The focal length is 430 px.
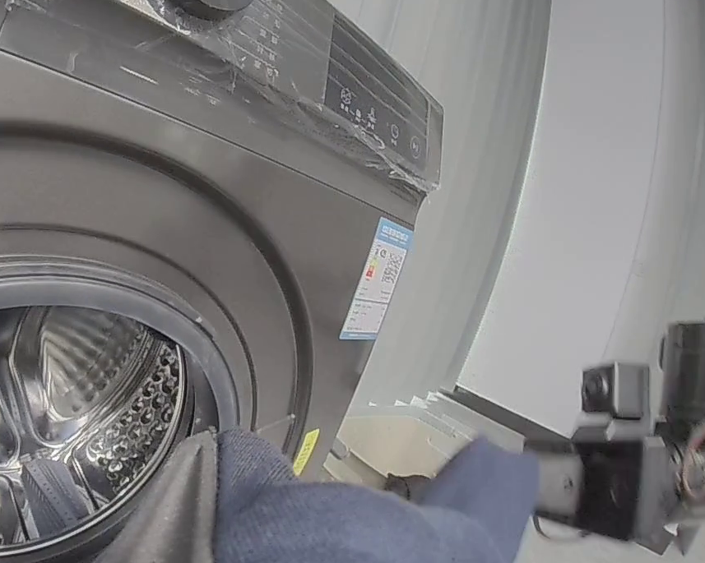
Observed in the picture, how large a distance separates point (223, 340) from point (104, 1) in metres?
0.219

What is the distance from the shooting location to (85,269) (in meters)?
0.186

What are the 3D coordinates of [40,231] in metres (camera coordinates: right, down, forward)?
(-0.146, -0.020, 0.165)

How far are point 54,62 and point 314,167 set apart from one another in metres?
0.177

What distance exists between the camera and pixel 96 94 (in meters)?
0.154

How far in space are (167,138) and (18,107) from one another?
76 mm

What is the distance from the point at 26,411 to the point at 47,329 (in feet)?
0.393

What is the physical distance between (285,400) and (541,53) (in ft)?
9.044

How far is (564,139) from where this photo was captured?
93.11 inches

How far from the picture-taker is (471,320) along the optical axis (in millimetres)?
2425

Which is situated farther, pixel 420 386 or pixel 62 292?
pixel 420 386

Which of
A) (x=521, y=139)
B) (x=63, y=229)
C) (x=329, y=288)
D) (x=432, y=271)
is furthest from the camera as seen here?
(x=521, y=139)

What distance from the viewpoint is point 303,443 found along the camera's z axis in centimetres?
39.2

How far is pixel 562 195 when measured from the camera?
2361mm

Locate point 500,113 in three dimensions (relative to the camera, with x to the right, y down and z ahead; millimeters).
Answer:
(729, -757, 1952)

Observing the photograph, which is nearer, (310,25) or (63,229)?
(63,229)

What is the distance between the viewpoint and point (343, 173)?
306 mm

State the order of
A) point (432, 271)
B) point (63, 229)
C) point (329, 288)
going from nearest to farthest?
point (63, 229) → point (329, 288) → point (432, 271)

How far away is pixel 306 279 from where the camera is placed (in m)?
0.315

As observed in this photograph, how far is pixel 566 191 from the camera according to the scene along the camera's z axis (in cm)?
235.2

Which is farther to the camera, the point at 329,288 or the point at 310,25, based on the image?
the point at 329,288

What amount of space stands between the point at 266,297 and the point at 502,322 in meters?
2.380

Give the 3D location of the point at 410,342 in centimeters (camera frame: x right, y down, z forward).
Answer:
(25.1, 25.9, 189.2)
